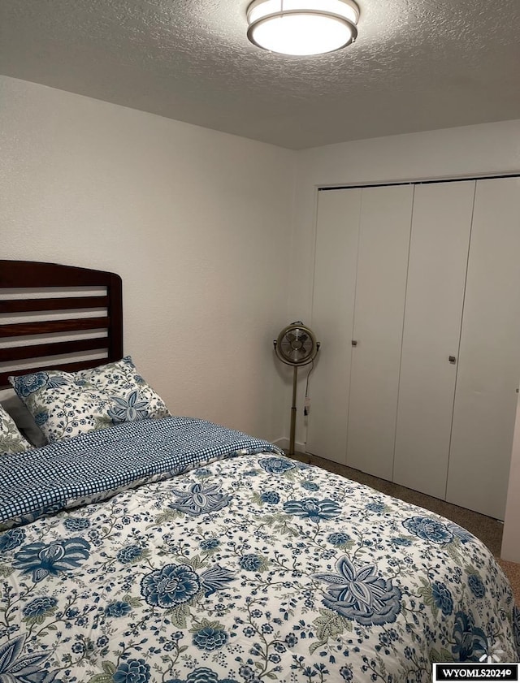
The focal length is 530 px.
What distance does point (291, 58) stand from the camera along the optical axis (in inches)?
87.7

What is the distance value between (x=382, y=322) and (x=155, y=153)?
6.25ft

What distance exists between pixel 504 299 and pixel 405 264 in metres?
0.69

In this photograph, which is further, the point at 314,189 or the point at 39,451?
the point at 314,189

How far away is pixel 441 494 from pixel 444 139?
2336 millimetres

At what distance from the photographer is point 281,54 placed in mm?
2064

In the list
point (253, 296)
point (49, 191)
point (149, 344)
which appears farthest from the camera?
point (253, 296)

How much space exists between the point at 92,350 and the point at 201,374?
0.85 metres

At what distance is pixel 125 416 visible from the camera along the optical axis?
106 inches

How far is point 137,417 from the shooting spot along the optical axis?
274 cm

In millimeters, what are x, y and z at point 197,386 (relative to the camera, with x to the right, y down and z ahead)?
(-436, 319, 3717)

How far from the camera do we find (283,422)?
14.6ft

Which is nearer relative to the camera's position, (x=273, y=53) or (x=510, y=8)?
(x=510, y=8)

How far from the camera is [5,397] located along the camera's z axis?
2.77 meters

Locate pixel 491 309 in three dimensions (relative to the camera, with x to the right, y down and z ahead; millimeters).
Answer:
(1435, -202, 3289)

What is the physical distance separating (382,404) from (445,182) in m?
1.57

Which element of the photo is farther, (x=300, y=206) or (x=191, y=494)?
(x=300, y=206)

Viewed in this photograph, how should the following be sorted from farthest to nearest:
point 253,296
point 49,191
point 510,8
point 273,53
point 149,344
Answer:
point 253,296, point 149,344, point 49,191, point 273,53, point 510,8

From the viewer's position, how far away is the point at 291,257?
4230 millimetres

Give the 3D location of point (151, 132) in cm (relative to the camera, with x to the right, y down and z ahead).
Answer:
(-65, -125, 318)

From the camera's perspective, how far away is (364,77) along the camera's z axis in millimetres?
2434

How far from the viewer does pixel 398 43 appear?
6.72ft

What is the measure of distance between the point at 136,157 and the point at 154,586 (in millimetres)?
2447
